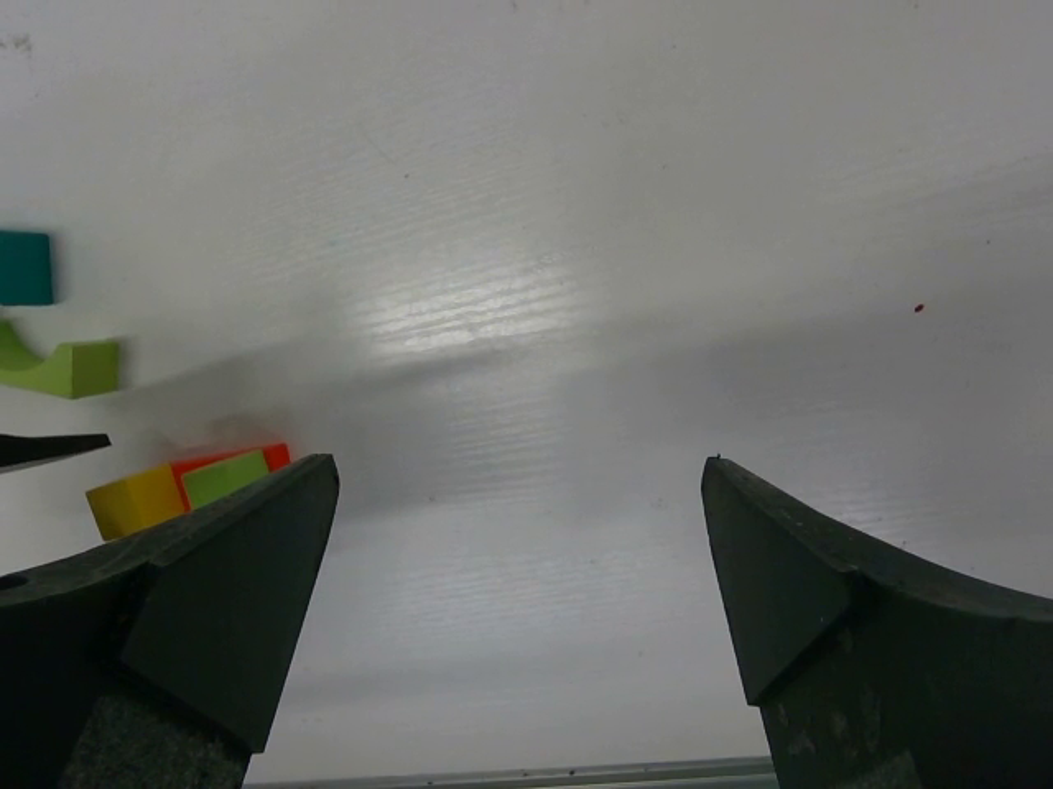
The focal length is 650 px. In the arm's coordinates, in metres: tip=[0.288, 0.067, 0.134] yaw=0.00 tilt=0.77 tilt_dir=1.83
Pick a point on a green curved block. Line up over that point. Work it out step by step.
Green curved block: at (78, 369)
Going straight down, the gripper lands at: (598, 399)
Gap right in the picture ≈ -0.237 m
Gap up in the picture ≈ 0.008 m
Picture right, in the arm's axes = (cos(yaw), sin(yaw)) = (cos(0.00), sin(0.00)) = (1.000, 0.000)
Picture up, in the arm's axes = (-sin(yaw), cos(yaw)) = (0.000, 1.000)
Move = gap right × picture right + gap up × picture up = -0.237 × (1.000, 0.000) + 0.008 × (0.000, 1.000) = (-0.237, 0.008) m
Target = tip + move = (0.288, 0.067) + (-0.237, 0.008) = (0.051, 0.075) m
Length of the move = √((-0.237)² + 0.008²) = 0.237 m
Lined up before the move (within 0.02 m)? 0.237 ≥ 0.02, so no
